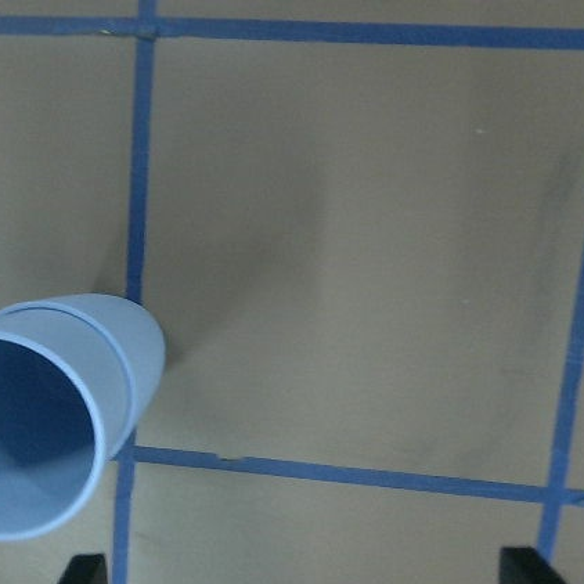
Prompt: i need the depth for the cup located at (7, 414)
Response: roughly 29.2 centimeters

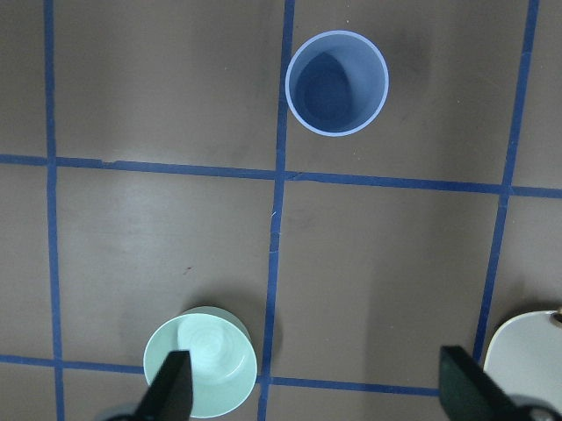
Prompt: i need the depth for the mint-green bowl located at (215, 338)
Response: roughly 46.7 centimeters

